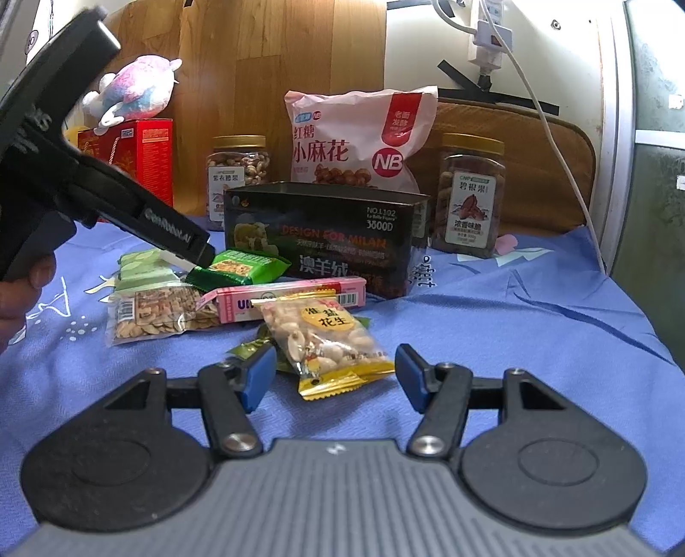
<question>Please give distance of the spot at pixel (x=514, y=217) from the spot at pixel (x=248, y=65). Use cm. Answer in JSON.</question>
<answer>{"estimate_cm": 53.7}</answer>
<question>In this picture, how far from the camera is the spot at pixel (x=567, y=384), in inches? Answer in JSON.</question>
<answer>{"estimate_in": 6.5}</answer>
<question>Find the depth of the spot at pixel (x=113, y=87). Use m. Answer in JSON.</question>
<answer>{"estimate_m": 0.387}</answer>
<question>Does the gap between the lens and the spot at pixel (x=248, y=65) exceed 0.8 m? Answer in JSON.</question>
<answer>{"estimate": false}</answer>
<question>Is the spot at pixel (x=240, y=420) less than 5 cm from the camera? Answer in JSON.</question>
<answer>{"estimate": false}</answer>
